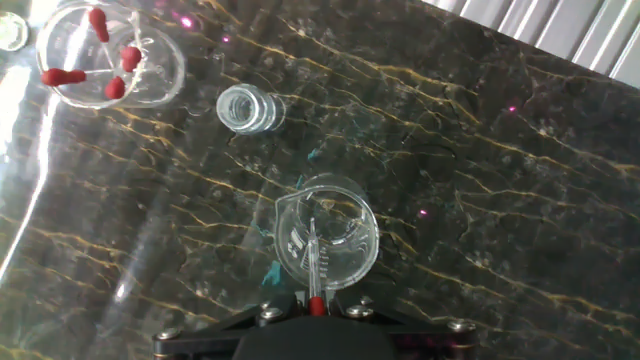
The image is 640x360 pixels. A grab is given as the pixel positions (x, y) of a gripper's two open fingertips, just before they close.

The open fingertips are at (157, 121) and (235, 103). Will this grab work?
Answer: No

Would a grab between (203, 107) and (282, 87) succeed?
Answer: Yes

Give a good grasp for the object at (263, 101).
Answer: [[244, 142], [248, 73]]

